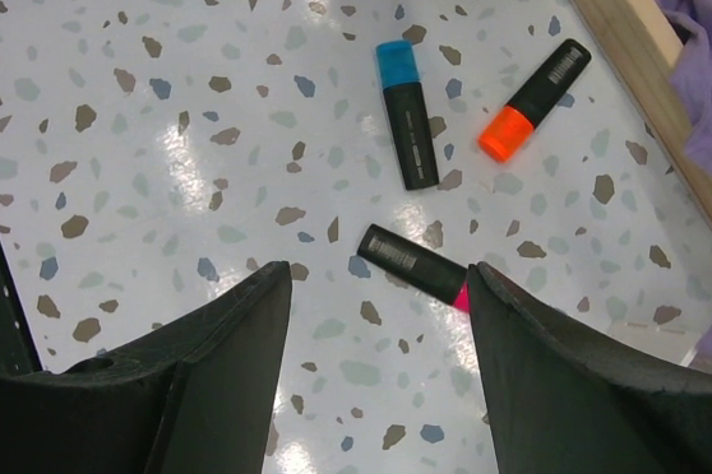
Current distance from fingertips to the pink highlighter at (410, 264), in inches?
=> 7.3
